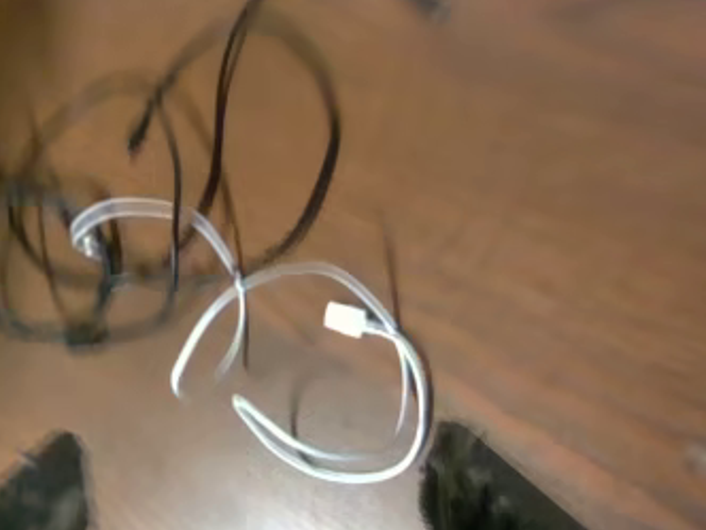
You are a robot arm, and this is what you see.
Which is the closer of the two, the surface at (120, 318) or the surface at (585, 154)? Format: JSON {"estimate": "surface at (585, 154)"}
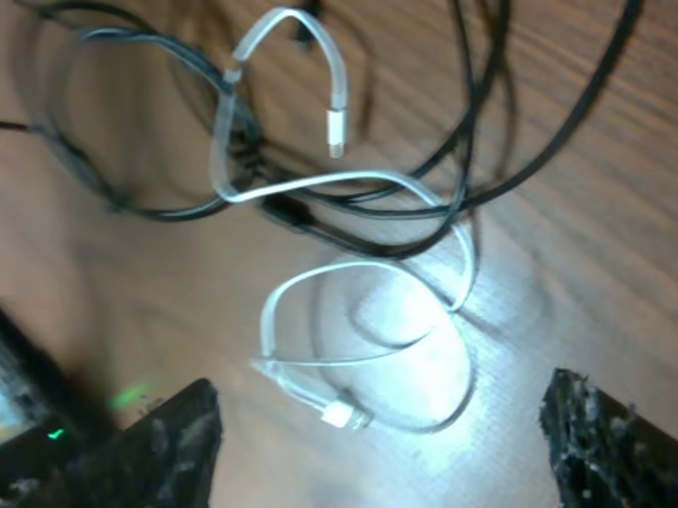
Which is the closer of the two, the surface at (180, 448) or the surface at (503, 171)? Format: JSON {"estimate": "surface at (180, 448)"}
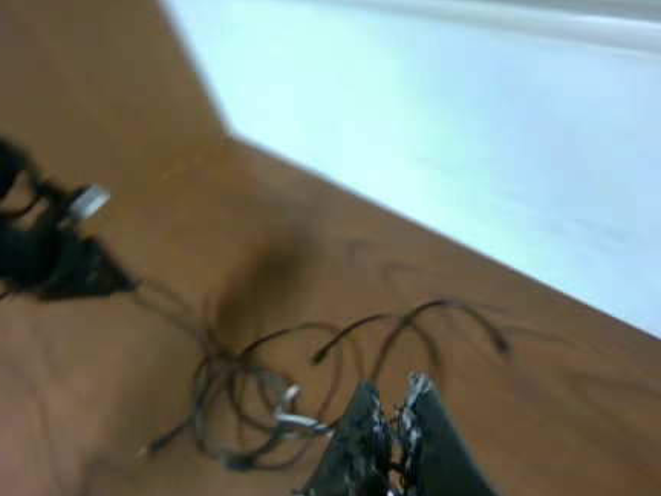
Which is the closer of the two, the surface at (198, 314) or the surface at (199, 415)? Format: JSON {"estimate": "surface at (199, 415)"}
